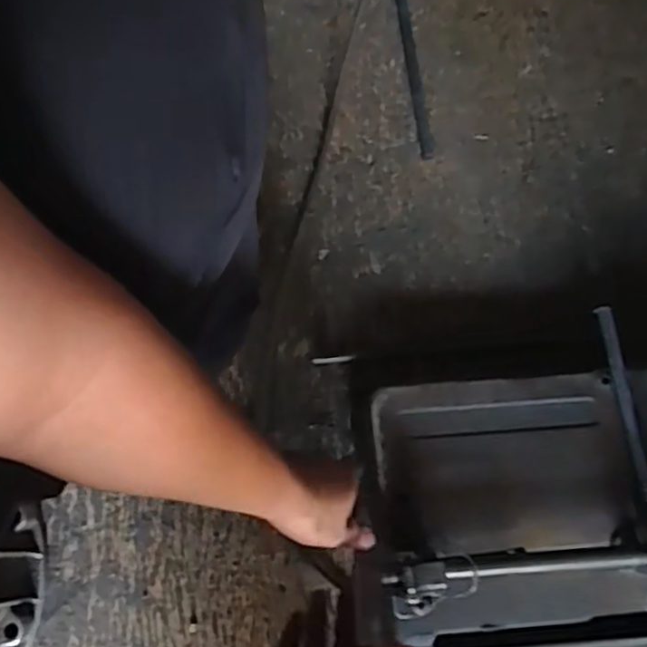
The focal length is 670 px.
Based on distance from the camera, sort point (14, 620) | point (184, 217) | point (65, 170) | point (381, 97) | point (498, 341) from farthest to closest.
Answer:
point (381, 97) → point (498, 341) → point (14, 620) → point (184, 217) → point (65, 170)

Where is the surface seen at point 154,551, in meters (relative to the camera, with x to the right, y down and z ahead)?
(-0.162, 0.218, 0.637)

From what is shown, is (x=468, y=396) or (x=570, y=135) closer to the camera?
(x=468, y=396)

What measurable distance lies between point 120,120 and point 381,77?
1.784 feet

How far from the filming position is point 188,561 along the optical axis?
25.10 inches

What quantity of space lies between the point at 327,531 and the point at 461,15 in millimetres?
622

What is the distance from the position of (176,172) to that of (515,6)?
658 mm

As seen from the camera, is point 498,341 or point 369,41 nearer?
point 498,341

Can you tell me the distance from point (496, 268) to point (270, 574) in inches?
15.27

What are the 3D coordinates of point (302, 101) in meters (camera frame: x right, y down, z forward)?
(-0.025, -0.254, 0.763)

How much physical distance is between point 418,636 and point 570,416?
0.782 feet

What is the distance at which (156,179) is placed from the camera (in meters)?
0.314

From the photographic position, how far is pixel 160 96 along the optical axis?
299mm

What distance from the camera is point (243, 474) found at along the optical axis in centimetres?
39.8

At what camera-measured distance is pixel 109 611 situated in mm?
620

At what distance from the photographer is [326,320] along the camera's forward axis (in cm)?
70.7

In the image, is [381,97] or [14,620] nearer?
[14,620]

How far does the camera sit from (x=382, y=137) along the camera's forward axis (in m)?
0.763

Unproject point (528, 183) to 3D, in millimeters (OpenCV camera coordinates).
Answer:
(226, -156, 765)

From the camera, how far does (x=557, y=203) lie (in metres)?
0.754

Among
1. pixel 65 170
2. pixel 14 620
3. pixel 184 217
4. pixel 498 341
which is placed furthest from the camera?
pixel 498 341

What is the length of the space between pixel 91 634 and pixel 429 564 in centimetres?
32.2

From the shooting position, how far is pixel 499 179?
0.761 meters
